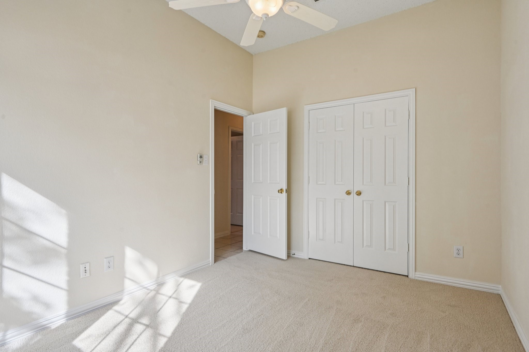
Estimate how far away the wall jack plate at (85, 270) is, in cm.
232.8
